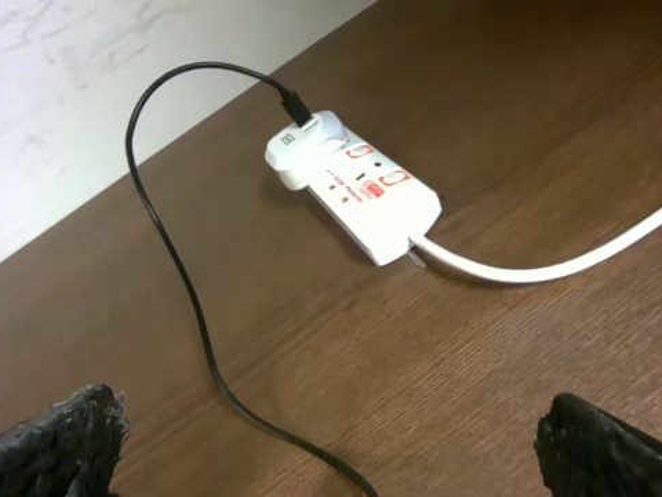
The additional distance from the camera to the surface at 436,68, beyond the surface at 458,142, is 8.9 cm.
